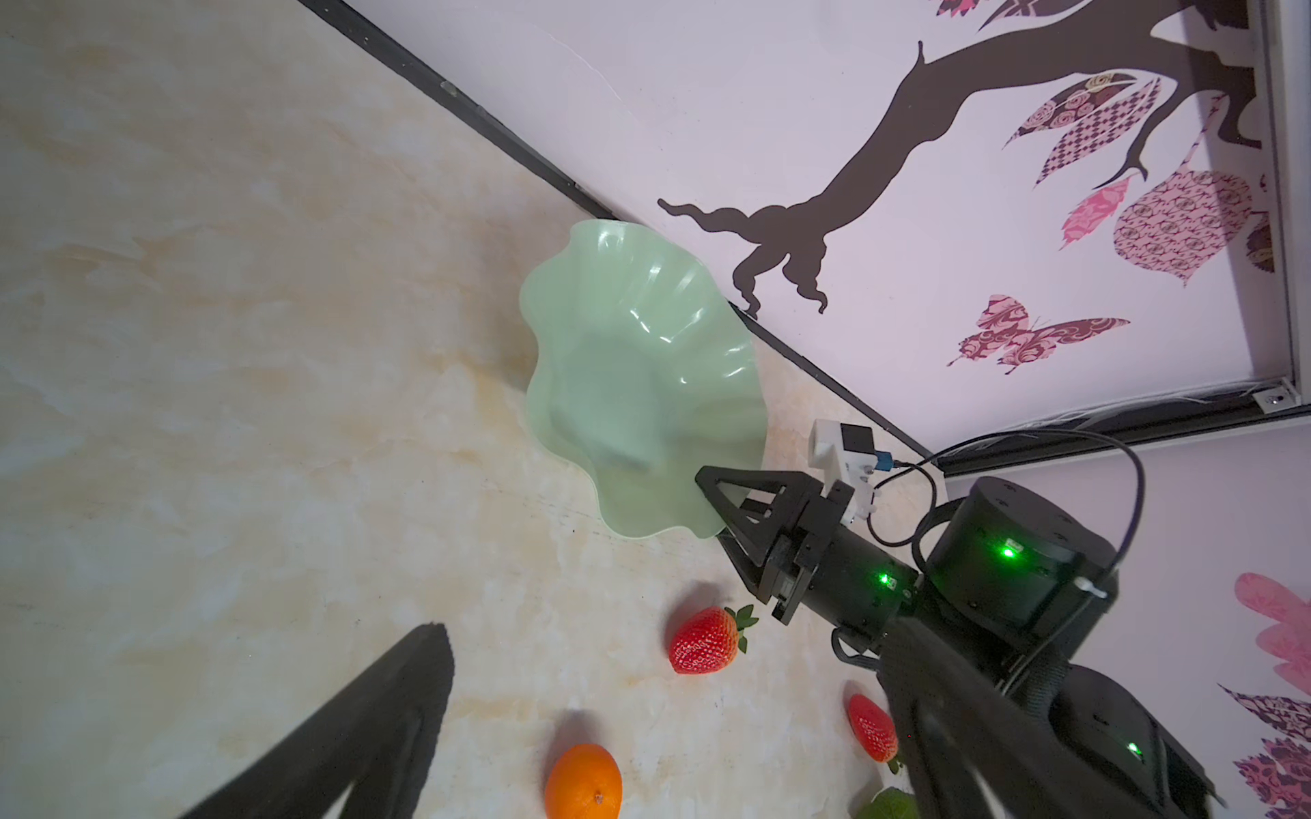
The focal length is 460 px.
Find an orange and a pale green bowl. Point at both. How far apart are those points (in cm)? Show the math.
Orange: pixel (584, 786), depth ≈ 24.8 cm
Pale green bowl: pixel (644, 390), depth ≈ 40.1 cm
Difference across the image ≈ 20.2 cm
Depth difference = 40.1 − 24.8 = 15.3 cm
Total distance = √(difference across the image² + depth difference²) = √(20.2² + 15.3²) = 25.3 cm
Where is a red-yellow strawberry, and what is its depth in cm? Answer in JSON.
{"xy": [707, 643], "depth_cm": 33.4}
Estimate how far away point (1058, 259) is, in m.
0.490
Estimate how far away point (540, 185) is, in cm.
39.1
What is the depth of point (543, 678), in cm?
27.8
